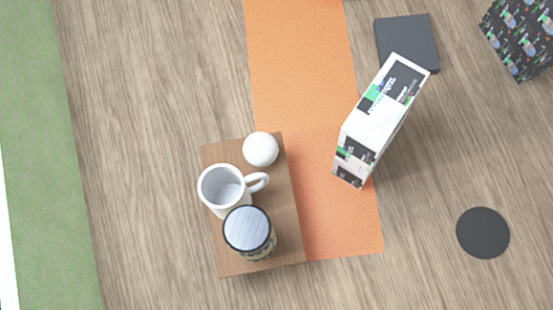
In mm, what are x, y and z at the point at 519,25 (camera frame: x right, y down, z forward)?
(443, -237, 779)

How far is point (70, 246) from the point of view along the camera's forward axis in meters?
0.697

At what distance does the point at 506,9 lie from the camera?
0.794 m

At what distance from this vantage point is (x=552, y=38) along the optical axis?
717 mm

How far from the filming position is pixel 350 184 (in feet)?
2.577

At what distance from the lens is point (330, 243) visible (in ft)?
2.467

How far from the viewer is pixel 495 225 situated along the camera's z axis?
2.442 ft

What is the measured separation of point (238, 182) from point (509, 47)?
0.588 metres

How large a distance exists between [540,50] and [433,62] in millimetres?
183

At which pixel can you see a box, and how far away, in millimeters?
(407, 40), 861 millimeters

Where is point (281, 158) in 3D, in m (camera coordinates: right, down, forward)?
(0.008, 0.008, 0.721)

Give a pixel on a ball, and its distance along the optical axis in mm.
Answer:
[260, 149], 670 mm

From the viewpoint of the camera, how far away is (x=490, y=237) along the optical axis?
0.738 metres

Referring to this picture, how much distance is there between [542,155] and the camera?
78.7 centimetres

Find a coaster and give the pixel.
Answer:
[482,233]

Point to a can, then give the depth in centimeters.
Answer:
[249, 233], 55.9 centimeters
